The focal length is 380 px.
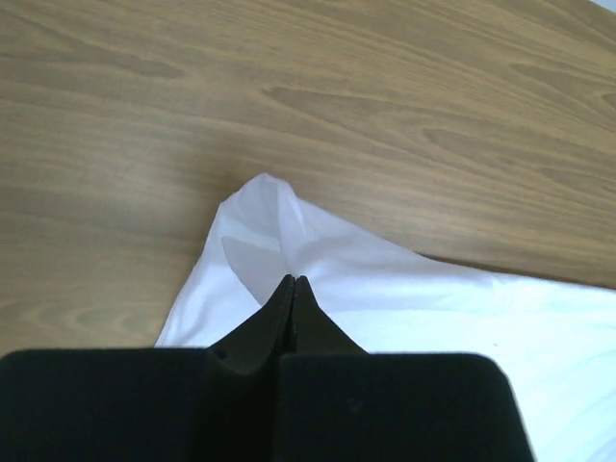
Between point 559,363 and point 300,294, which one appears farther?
point 559,363

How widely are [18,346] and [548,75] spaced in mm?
431

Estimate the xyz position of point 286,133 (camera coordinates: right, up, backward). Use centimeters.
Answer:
(-1.6, 7.0, -25.6)

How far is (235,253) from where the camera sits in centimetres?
23.8

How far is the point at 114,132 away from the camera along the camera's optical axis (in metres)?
0.230

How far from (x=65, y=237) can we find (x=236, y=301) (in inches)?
4.42

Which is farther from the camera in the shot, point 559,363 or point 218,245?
point 559,363

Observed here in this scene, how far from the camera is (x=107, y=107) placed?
0.227m

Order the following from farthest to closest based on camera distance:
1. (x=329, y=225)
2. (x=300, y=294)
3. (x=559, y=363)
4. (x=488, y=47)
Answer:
1. (x=559, y=363)
2. (x=488, y=47)
3. (x=329, y=225)
4. (x=300, y=294)

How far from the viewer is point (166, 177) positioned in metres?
0.241

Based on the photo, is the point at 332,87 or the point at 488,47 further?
the point at 488,47

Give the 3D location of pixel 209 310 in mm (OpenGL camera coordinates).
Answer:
(-66, -49, -246)

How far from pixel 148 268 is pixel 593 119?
1.239 feet

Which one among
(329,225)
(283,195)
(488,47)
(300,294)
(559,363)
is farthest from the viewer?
(559,363)

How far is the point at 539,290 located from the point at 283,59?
0.282 meters

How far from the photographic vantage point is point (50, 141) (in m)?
0.222

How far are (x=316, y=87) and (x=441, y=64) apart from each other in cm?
9.9

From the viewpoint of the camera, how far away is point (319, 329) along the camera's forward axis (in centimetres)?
9.1

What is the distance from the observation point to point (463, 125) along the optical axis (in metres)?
0.290

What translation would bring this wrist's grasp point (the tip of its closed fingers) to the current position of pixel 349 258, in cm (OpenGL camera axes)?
(3.3, 0.3, -10.9)

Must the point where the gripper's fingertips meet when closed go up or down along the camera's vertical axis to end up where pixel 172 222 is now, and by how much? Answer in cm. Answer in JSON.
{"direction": "up", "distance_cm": 2.7}

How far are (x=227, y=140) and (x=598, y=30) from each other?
1.044 feet

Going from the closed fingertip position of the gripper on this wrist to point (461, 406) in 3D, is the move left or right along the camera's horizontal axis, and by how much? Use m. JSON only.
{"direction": "right", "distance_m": 0.019}

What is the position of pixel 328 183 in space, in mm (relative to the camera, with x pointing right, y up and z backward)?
(13, 37, -269)

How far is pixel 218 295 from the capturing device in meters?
0.245

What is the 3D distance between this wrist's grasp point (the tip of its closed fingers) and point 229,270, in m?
0.103

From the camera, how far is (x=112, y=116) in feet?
0.749
